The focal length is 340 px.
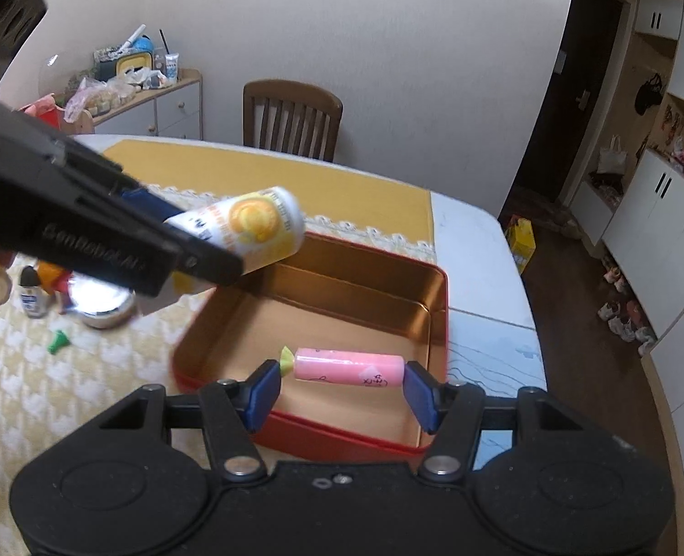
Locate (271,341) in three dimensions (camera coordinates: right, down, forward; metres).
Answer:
(-0.062, 0.055, 0.289)

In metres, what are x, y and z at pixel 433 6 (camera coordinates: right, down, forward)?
(0.294, -0.888, 0.812)

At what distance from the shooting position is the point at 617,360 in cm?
131.4

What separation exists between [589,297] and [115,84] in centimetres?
249.5

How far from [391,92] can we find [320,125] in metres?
0.28

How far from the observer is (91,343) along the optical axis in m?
0.25

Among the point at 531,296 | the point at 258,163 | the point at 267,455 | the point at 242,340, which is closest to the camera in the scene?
the point at 267,455

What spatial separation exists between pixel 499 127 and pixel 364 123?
492 mm

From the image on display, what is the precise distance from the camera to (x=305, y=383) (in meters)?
0.26

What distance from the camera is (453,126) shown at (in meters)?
1.08

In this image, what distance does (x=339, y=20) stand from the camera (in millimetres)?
900

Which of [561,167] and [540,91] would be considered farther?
[561,167]

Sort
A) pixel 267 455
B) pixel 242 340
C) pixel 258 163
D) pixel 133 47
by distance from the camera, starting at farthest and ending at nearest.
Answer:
1. pixel 133 47
2. pixel 258 163
3. pixel 242 340
4. pixel 267 455

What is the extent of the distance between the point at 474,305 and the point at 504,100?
0.98 meters

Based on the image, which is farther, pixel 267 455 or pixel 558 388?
pixel 558 388

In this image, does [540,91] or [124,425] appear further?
[540,91]

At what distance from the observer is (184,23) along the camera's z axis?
92.6 cm

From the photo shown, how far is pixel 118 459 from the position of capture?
0.158ft

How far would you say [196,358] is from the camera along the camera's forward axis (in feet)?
0.78

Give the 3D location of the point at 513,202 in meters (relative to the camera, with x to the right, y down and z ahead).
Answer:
(1.302, -0.584, 2.313)

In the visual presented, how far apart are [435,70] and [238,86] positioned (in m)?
0.72

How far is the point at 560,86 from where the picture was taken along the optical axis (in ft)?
6.46

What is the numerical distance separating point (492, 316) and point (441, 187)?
989 millimetres
